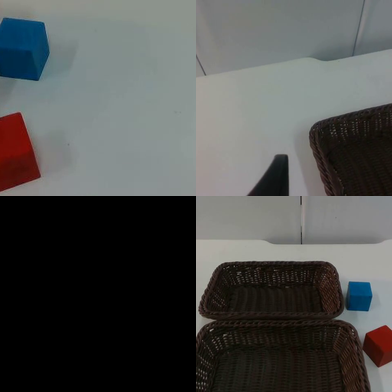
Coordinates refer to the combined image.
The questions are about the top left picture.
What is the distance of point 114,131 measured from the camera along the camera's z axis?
47.3 centimetres

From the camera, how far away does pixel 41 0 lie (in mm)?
629

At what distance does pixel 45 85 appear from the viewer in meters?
0.522

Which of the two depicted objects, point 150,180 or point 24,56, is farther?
point 24,56

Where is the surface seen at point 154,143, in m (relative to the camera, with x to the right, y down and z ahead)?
(0.058, 0.047, 0.459)

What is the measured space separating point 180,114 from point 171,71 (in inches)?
2.55

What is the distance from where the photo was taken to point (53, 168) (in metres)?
0.447

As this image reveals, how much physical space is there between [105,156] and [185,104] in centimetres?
11.0

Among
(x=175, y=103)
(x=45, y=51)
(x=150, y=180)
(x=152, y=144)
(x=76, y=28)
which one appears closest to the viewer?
(x=150, y=180)

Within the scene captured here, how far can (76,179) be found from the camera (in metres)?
0.437

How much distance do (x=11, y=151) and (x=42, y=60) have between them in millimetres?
158

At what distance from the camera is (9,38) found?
507 millimetres

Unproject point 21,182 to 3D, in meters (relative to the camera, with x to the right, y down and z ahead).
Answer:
(-0.073, 0.080, 0.435)

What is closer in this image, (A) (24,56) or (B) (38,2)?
(A) (24,56)

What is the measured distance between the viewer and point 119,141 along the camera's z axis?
1.523 ft

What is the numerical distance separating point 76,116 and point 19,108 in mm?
64

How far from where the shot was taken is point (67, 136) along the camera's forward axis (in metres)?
0.473
